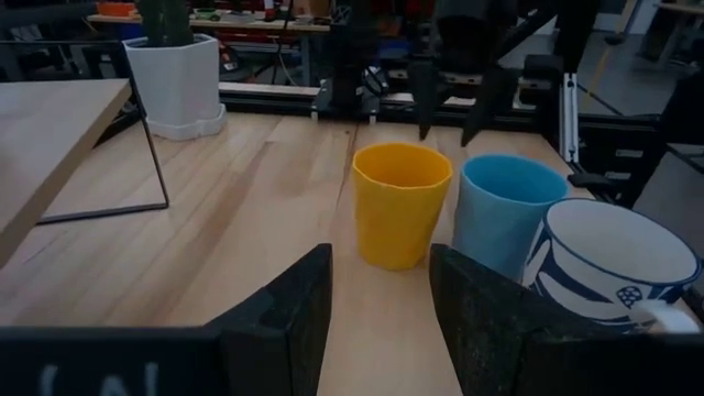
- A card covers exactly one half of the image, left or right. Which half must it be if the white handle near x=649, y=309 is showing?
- Left.
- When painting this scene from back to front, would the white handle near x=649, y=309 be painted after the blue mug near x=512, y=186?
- Yes.
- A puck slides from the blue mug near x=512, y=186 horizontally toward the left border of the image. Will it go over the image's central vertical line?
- Yes.
